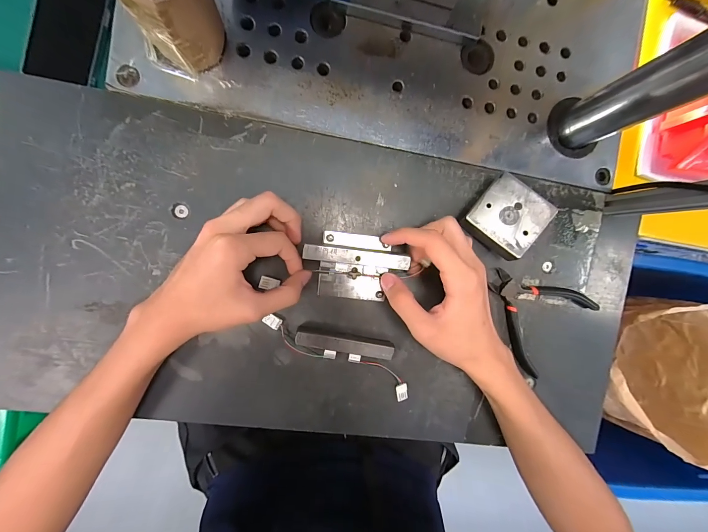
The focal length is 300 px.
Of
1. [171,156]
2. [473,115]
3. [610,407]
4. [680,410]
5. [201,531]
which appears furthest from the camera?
[680,410]

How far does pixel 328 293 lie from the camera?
0.279 meters

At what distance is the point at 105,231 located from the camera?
276mm

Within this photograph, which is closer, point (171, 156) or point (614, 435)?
point (171, 156)

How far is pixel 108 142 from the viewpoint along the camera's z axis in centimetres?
27.1

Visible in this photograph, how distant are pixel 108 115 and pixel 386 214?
0.268m

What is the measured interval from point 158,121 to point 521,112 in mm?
359

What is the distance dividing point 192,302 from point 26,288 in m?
0.174

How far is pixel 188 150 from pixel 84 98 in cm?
9.3

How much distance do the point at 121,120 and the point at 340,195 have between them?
207 millimetres

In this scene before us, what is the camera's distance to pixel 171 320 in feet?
0.783

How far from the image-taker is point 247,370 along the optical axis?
0.990ft

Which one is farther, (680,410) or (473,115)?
(680,410)

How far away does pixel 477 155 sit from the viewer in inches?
12.34

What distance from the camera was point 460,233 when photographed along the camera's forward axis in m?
0.266

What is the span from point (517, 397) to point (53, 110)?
1.590ft

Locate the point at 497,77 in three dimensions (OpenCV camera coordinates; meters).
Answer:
(0.149, -0.196, 0.314)

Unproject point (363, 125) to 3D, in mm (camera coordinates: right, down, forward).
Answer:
(9, -138, 296)

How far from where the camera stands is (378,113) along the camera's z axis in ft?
0.977

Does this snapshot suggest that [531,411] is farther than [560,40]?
No

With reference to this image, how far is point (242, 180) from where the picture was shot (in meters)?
0.285

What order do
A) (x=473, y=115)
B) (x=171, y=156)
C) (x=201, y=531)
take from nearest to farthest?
(x=171, y=156)
(x=473, y=115)
(x=201, y=531)

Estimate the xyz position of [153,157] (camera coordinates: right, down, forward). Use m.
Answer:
(-0.184, -0.100, 0.276)
